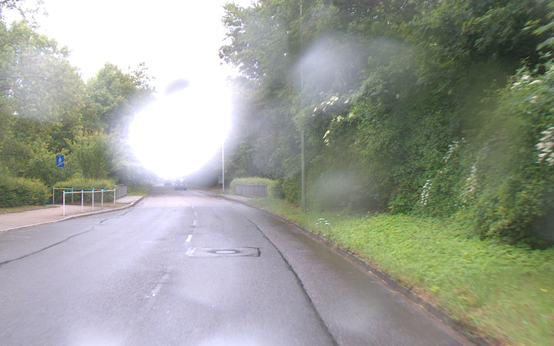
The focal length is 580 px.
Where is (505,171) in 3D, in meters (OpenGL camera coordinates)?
(3.58, 0.03, -9.17)

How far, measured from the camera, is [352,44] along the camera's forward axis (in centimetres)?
1928

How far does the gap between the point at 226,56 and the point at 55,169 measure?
48.7 feet

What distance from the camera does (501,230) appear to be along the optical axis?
9.70m

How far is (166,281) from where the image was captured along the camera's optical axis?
346 inches

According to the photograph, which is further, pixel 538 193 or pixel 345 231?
pixel 345 231

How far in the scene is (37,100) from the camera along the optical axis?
1044 inches

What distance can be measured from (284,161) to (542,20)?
28.6 meters

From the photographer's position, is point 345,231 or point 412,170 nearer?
point 345,231

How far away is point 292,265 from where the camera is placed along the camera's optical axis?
36.0ft

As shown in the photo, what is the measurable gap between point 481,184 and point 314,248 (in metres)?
4.33

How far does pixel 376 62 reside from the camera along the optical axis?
17946 millimetres

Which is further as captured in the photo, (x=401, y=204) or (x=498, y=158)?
(x=401, y=204)

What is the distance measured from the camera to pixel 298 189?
92.5 ft

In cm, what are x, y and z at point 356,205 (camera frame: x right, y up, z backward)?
(309, -120, -2259)

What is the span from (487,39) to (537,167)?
5.92 m

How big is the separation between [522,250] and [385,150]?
8.13 m

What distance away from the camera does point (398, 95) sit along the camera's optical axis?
17.6 m

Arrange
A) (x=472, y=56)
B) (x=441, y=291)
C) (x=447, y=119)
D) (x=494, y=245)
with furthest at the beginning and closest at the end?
(x=447, y=119) → (x=472, y=56) → (x=494, y=245) → (x=441, y=291)

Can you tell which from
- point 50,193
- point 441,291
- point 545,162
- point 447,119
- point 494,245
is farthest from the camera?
point 50,193

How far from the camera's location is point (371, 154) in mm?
16990

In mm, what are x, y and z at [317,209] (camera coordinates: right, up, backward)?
(1607, -1350, -22850)

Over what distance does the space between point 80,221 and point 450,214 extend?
15333 mm
